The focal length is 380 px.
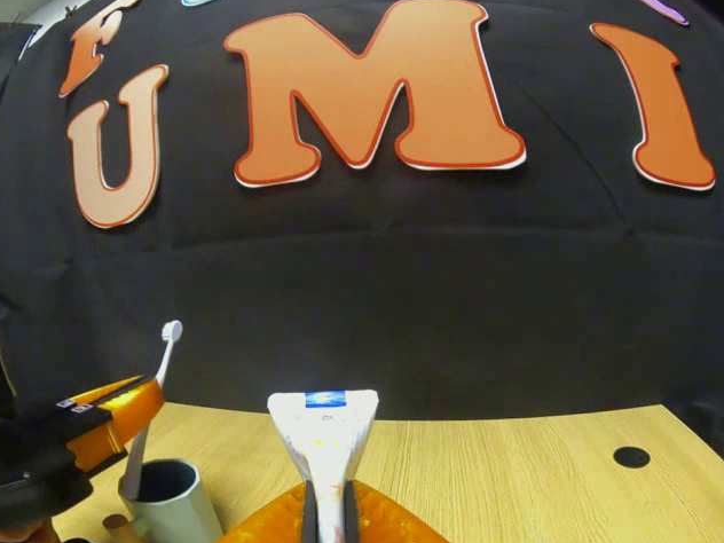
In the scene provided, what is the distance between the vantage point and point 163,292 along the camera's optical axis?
0.529m

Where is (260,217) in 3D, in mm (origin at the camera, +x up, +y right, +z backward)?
(85, -132, -470)

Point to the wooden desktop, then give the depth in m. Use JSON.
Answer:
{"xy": [540, 512], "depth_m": 0.244}

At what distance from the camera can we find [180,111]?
472 millimetres

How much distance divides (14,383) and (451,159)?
2.899 feet

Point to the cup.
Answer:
[170, 497]

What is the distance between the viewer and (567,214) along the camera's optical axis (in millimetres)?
373

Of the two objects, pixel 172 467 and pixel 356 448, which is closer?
pixel 356 448

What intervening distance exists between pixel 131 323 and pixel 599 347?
73.3cm

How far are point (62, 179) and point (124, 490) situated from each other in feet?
2.361

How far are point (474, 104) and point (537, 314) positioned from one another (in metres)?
0.288

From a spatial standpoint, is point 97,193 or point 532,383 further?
point 97,193

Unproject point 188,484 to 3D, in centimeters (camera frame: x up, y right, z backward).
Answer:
(-19.9, -14.4, -23.4)

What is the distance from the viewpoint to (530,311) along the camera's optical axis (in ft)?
1.339

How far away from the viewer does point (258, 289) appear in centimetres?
48.9

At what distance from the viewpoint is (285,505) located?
10.3 centimetres

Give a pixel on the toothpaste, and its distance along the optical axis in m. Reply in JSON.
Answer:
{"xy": [324, 443], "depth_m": 0.136}

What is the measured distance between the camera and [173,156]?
0.487 meters

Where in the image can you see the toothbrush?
[170,338]

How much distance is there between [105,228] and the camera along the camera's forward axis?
538 millimetres

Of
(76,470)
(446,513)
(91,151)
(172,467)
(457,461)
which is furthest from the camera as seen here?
(91,151)
